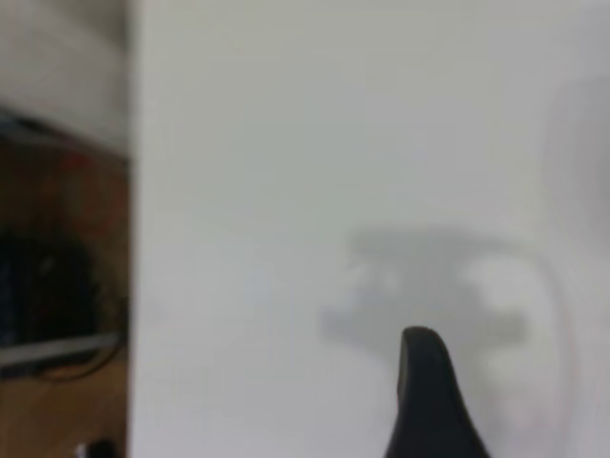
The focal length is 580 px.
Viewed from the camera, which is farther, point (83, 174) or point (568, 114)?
point (83, 174)

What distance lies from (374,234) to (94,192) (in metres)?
1.898

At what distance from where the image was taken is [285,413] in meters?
0.530

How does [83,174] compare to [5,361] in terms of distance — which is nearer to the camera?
[5,361]

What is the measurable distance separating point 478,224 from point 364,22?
0.215 m

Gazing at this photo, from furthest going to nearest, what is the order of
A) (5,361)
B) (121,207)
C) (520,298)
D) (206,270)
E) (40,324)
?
(121,207) → (40,324) → (5,361) → (206,270) → (520,298)

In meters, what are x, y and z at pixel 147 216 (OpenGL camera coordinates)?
(-0.163, 0.020, -0.583)

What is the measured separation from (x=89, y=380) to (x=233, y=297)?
5.990ft

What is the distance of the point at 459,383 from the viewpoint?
0.495 m

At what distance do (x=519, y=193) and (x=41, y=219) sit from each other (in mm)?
2129

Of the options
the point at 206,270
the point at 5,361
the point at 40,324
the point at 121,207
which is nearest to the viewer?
the point at 206,270

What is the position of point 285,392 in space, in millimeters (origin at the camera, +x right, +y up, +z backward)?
(-24, -142, -531)

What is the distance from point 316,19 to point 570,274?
12.73 inches

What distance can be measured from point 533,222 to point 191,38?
1.216 feet

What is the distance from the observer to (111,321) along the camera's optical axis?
213.9cm

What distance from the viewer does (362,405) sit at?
1.684ft

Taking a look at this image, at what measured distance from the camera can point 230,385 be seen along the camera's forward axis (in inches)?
21.46

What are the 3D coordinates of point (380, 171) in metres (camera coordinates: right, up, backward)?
(0.063, 0.059, -0.529)

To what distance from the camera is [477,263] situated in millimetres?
501

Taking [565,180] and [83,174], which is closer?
[565,180]

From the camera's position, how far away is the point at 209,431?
1.791 ft

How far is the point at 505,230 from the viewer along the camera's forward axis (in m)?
0.498

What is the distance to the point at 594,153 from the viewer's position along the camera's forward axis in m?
0.487
